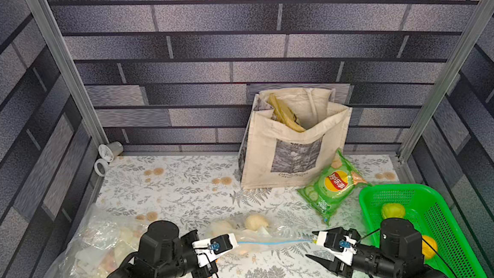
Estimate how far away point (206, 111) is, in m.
1.128
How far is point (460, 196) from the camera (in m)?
0.953
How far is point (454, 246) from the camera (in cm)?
90.3
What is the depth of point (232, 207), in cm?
108.0
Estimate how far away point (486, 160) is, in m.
0.853
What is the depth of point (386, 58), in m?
0.974
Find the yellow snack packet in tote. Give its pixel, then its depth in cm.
(282, 112), 96.9 cm
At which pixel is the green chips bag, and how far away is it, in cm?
(324, 194), 101.4 cm
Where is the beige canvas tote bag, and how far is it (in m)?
(288, 137), 0.911 m
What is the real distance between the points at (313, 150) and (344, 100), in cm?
25.7
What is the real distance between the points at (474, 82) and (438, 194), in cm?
34.4
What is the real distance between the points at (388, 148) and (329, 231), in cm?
75.2
